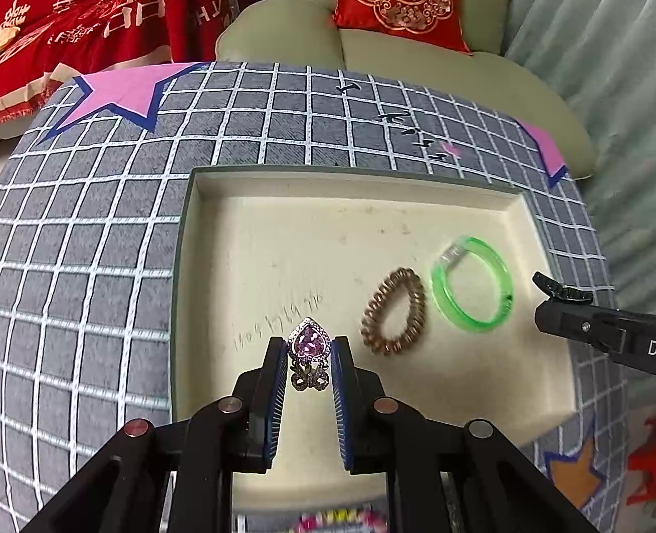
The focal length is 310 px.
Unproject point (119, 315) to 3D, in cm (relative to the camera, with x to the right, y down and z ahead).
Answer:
(-13.9, 3.3, 17.2)

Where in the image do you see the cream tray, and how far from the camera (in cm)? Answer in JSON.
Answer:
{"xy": [332, 235], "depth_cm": 22.4}

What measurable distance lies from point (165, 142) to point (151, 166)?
0.093 ft

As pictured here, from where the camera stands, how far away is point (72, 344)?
154mm

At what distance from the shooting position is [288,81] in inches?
11.88

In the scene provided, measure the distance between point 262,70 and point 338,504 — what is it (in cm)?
40.6

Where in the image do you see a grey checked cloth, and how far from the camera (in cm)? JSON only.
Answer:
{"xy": [71, 250], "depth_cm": 17.9}

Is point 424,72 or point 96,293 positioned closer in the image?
point 96,293

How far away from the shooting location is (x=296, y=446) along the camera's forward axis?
161mm

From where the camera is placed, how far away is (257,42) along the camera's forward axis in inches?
17.12

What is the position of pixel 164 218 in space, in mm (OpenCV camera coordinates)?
(-121, -36, 206)

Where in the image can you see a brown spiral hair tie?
[393, 312]

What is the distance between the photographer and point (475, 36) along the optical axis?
0.741 meters

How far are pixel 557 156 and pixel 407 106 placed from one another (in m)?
0.280

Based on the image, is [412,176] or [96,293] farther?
[412,176]

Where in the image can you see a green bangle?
[471,292]

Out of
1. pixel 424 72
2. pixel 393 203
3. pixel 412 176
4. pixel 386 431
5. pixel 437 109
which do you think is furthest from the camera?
pixel 424 72

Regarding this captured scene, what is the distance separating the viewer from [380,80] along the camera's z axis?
1.102 ft

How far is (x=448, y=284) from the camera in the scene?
227mm

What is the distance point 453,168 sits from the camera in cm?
29.0

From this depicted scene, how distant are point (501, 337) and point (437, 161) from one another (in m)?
0.180

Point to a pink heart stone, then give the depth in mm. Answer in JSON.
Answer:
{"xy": [308, 344], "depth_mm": 123}
